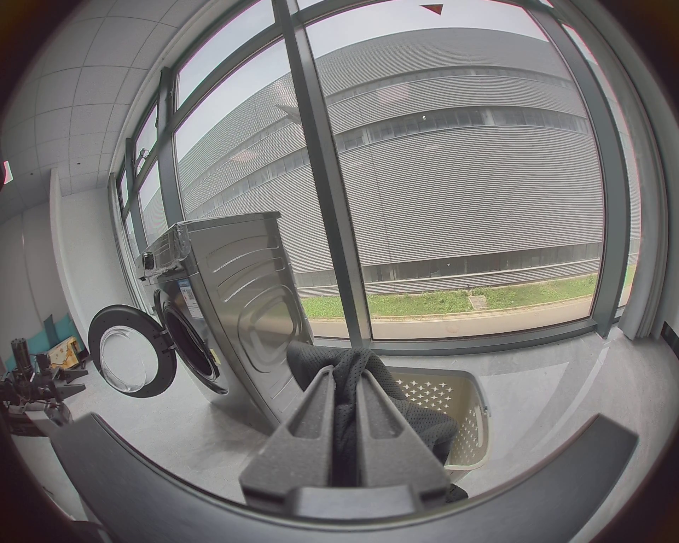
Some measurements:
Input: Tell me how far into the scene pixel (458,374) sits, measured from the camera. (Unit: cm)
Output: Roughly 37.8 cm
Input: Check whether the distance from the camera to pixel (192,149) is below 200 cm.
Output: Yes
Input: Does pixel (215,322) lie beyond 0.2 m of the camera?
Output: Yes
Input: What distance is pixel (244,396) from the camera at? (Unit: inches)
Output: Roughly 18.3 in
